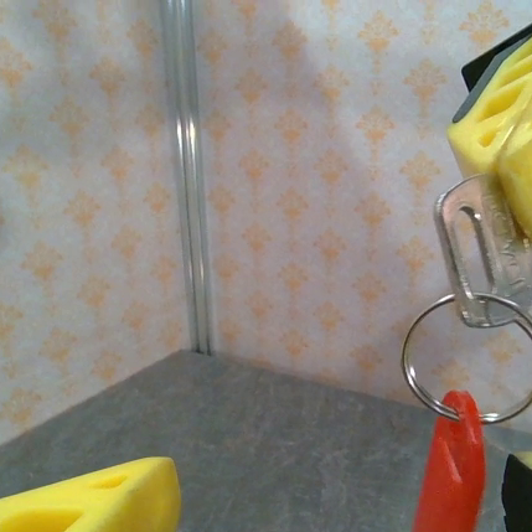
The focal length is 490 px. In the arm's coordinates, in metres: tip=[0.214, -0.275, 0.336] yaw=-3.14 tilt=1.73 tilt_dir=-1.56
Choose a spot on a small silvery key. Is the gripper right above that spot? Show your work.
Small silvery key: pixel (479, 252)
Going straight down, the gripper lands: below the image
Offset right in the image ≈ 0.022 m
Offset up in the image ≈ 0.000 m
Image right, in the arm's axes = (cos(yaw), sin(yaw)) = (cos(-3.14), sin(-3.14)) = (-1.000, -0.002)
Image up, in the arm's axes = (-sin(yaw), cos(yaw)) = (0.002, -1.000)
Move = offset right · image right + offset up · image up = 0.022 · (-1.000, -0.002) + 0.000 · (0.002, -1.000) = (-0.022, 0.000) m
Goal = tip + move = (0.214, -0.275) + (-0.022, 0.000) = (0.192, -0.275) m
Distance to move = √((-0.022)² + 0.000²) = 0.022 m
Lined up (within 0.02 m)? 0.022 ≥ 0.02, so no
